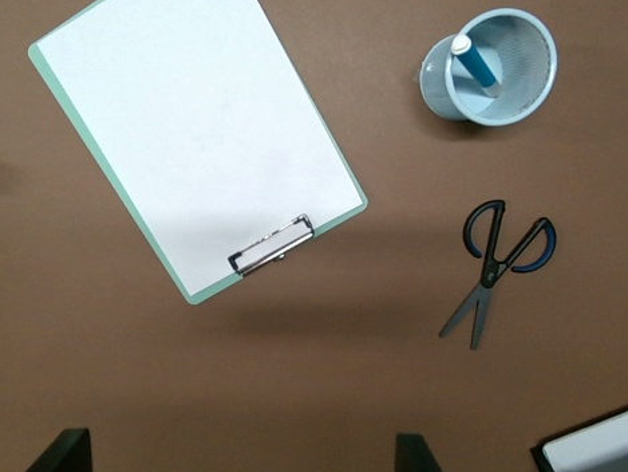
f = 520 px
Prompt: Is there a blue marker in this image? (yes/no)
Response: yes

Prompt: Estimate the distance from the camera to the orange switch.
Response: not found

